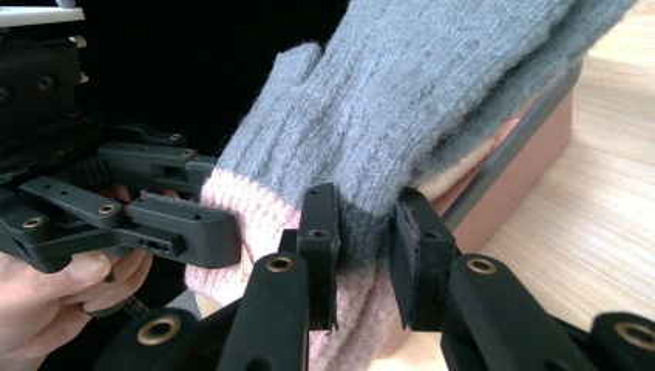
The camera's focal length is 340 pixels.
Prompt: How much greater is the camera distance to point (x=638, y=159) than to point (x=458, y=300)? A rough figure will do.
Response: Close to 16 cm.

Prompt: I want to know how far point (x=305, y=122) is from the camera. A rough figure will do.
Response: I'd say 12 cm.

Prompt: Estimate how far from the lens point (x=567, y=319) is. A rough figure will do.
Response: Around 20 cm.

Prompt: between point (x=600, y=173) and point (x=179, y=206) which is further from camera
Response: Point (x=600, y=173) is farther.

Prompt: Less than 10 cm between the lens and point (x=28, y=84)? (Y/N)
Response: N

